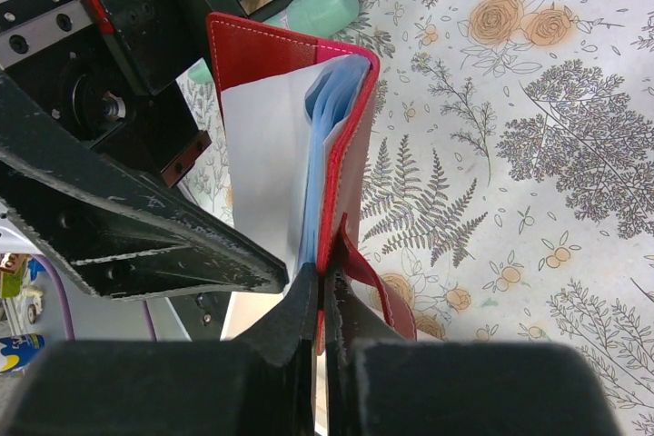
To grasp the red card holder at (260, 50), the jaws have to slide left.
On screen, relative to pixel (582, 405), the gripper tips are higher.
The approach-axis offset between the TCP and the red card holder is 73 mm.
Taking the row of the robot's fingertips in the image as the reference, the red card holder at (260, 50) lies above it.
